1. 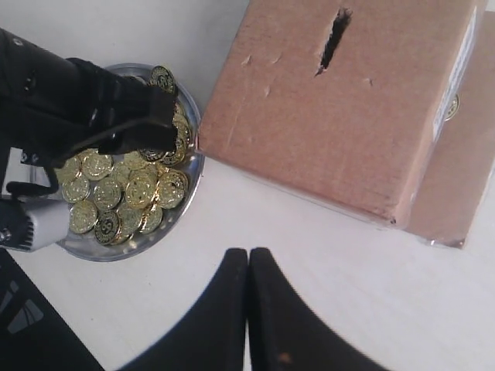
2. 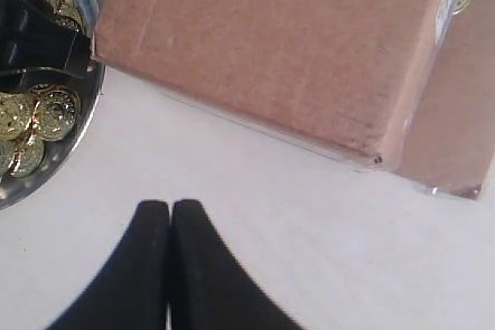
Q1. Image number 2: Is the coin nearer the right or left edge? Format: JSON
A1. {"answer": "left"}

